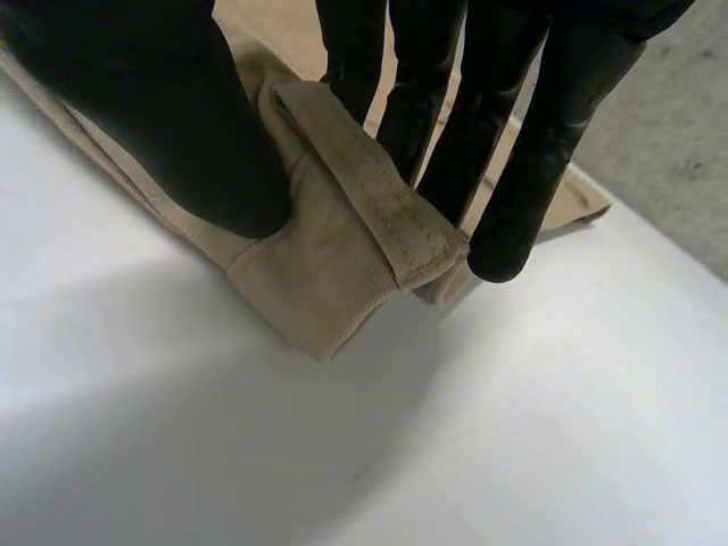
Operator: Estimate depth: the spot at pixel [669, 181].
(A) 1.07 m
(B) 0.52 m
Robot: (B) 0.52 m
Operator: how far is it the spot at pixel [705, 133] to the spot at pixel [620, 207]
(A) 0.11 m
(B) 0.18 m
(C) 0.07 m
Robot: (A) 0.11 m
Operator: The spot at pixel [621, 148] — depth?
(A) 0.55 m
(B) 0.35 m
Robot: (A) 0.55 m
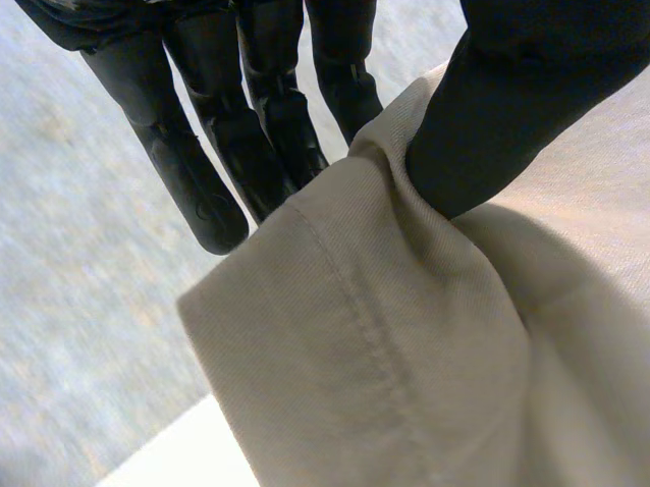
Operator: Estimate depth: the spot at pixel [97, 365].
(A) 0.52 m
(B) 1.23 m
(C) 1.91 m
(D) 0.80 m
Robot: (A) 0.52 m
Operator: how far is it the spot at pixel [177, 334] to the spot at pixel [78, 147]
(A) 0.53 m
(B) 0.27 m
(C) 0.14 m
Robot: (B) 0.27 m
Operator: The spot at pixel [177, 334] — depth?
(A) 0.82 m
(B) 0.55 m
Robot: (B) 0.55 m
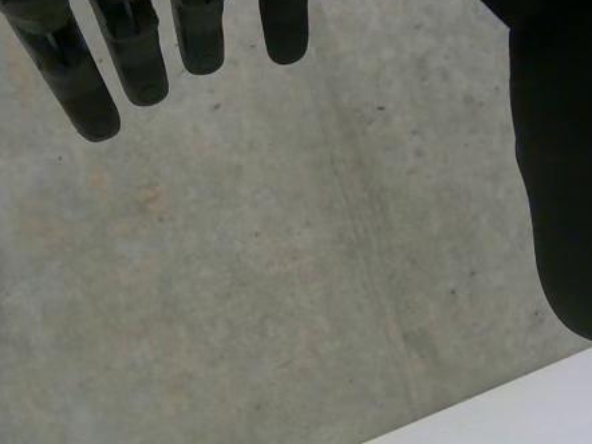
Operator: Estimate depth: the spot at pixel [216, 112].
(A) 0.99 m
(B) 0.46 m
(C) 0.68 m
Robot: (C) 0.68 m
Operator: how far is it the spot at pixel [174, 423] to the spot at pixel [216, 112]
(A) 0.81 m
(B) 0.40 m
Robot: (B) 0.40 m
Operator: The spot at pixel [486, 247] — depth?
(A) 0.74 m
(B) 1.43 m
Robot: (A) 0.74 m
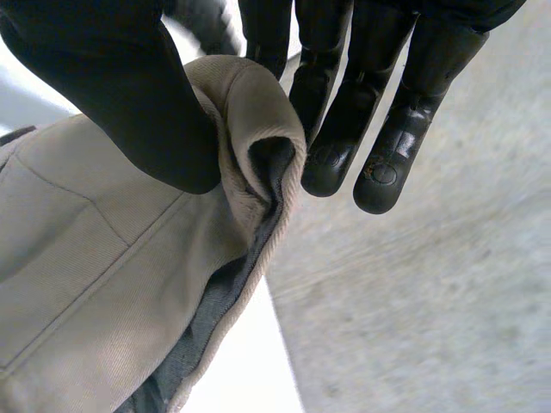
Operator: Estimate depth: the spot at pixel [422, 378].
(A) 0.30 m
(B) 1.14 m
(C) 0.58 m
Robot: (C) 0.58 m
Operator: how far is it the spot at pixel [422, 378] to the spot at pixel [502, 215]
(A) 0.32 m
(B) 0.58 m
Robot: (A) 0.32 m
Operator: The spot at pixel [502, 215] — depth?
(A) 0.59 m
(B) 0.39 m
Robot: (A) 0.59 m
